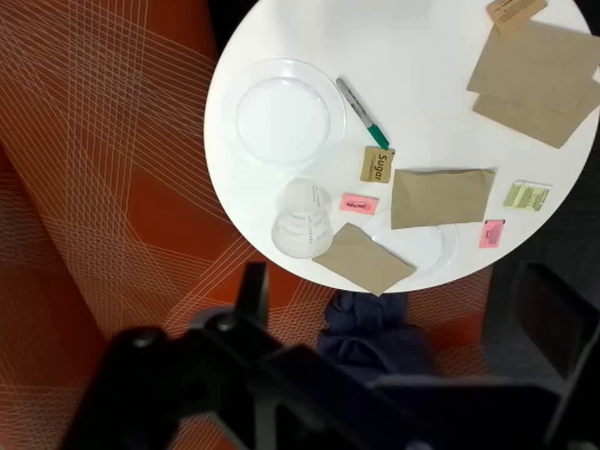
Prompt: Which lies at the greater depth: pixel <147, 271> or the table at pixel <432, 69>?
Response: Pixel <147, 271>

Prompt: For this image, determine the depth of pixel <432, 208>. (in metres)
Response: Approx. 0.784 metres

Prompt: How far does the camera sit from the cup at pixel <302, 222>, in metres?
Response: Approx. 0.706 metres

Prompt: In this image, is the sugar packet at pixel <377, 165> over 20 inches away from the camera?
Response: Yes

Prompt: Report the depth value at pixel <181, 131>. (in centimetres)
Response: Approx. 97.2 centimetres

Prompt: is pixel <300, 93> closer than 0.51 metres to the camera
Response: No

